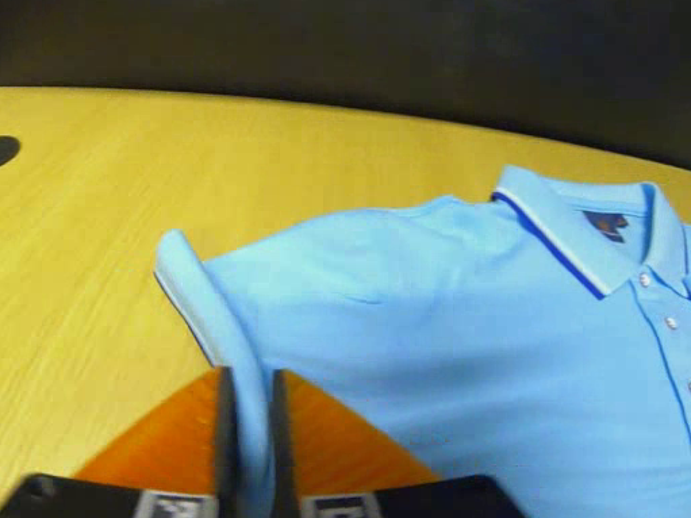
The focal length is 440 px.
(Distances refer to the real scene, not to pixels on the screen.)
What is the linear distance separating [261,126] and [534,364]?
0.233m

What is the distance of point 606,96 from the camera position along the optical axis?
1.031ft

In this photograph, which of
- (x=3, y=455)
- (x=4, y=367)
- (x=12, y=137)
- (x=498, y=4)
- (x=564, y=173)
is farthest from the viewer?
(x=564, y=173)

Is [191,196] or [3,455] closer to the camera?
[3,455]

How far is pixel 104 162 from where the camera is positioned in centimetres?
22.2

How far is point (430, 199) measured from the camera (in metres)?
0.243

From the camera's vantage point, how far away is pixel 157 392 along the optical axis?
0.435 ft

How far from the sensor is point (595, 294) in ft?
0.682

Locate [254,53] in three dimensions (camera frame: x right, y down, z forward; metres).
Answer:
(-0.064, -0.176, 0.287)

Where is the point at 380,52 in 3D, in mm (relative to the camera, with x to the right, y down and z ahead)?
(33, -173, 290)

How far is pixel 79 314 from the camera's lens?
0.147 m

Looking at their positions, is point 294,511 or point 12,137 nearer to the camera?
point 294,511

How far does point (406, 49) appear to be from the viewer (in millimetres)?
288

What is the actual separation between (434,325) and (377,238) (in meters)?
0.054

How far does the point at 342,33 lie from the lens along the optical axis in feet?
0.906

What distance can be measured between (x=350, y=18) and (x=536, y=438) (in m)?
0.307

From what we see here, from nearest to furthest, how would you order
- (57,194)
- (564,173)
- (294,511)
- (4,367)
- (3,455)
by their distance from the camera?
1. (294,511)
2. (3,455)
3. (4,367)
4. (57,194)
5. (564,173)

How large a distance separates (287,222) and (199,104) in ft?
0.529

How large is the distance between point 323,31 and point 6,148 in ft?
0.819

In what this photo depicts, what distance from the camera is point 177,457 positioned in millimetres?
90

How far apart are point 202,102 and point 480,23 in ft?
0.746

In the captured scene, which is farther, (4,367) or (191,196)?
(191,196)

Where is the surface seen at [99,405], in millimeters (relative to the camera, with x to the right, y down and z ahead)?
(-80, 60, 123)
